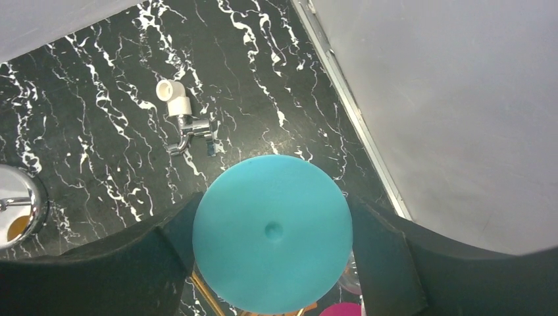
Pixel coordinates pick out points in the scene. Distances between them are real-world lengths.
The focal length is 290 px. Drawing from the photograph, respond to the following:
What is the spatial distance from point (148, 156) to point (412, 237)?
496 millimetres

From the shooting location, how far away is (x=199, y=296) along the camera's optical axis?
493 millimetres

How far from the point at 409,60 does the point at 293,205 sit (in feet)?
0.894

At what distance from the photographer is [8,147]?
0.490 metres

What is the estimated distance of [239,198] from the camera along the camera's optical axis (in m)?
0.127

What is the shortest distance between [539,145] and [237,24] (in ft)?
1.547

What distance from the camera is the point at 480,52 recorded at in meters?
0.224

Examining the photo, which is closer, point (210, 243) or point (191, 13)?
point (210, 243)

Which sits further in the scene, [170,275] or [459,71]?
[459,71]

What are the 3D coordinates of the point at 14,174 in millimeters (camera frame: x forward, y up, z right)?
(471, -22, -442)

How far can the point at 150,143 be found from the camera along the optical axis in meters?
0.500

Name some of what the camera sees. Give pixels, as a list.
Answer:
- teal wine glass (272, 230)

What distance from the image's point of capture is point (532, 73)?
0.193 m

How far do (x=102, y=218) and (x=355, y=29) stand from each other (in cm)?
51.5

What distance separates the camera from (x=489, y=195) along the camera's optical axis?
29.1cm

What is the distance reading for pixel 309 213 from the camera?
0.129 m

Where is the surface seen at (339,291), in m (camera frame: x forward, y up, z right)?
(0.500, -0.229, 0.105)

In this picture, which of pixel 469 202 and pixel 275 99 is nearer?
pixel 469 202
